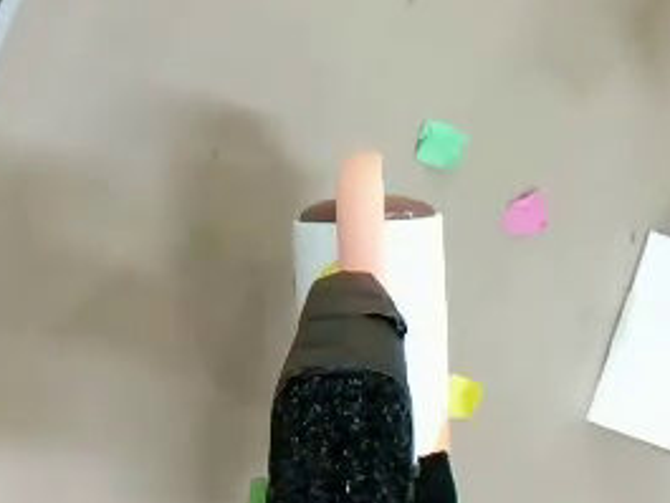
In terms of distance to the camera, between point (398, 3) and point (8, 256) the larger belongs to point (398, 3).
Measured from the camera, the farther of point (504, 56) and point (147, 327) is point (504, 56).
A string stretched from point (147, 327) to point (8, 256) would measure 0.052 metres.
Of point (456, 87) and point (299, 92), nearest the camera position is point (299, 92).
As the crow flies, point (249, 400) to point (398, 3) is 0.149 metres.
Point (249, 400) is at a depth of 0.308 metres.
